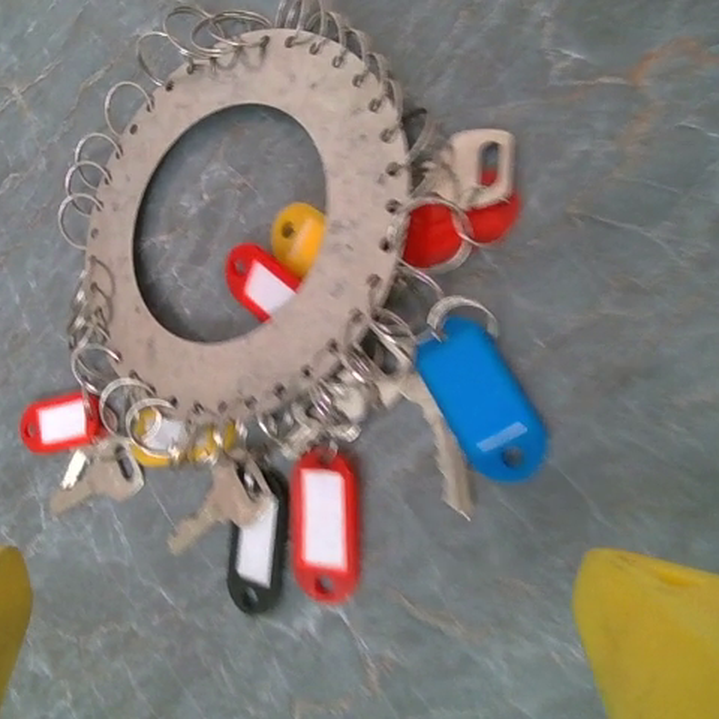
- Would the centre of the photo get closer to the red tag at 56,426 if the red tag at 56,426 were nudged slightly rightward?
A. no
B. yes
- B
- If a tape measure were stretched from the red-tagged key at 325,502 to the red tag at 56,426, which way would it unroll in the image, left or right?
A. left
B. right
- A
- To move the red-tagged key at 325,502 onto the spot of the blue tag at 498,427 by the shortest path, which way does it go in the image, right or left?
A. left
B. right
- B
